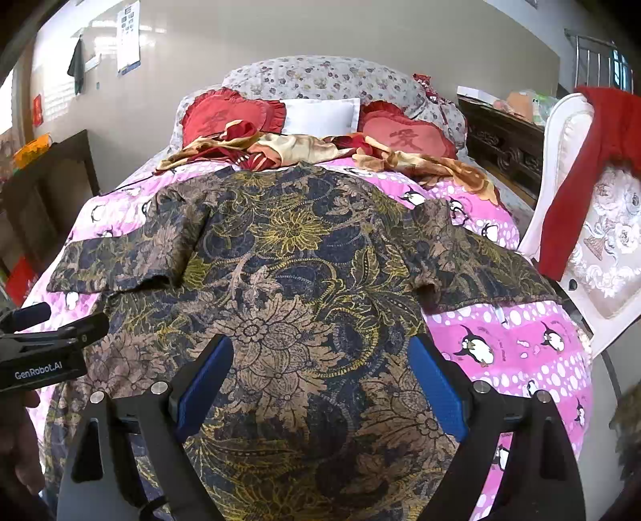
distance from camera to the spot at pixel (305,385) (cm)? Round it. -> 19
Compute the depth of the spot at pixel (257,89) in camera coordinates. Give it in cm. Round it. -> 76
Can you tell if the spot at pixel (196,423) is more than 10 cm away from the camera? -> no
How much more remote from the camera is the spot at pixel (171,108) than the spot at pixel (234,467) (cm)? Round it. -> 83
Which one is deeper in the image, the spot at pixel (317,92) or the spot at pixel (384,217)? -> spot at pixel (317,92)
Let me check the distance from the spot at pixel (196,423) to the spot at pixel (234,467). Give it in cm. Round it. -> 12
